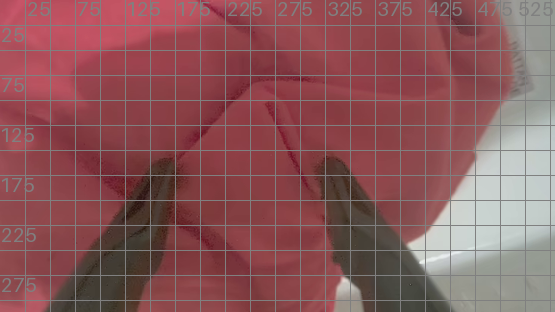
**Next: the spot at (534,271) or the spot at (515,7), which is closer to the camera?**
the spot at (515,7)

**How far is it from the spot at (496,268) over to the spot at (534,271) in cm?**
roughly 1.6 centimetres

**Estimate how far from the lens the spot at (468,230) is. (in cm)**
roughly 16.6 centimetres

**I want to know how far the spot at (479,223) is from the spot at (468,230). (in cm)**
roughly 0.6 centimetres

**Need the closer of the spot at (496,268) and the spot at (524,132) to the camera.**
the spot at (524,132)

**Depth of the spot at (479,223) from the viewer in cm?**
roughly 16.4 centimetres

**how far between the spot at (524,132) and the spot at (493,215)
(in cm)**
roughly 3.9 centimetres

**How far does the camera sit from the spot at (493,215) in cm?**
roughly 16.2 centimetres

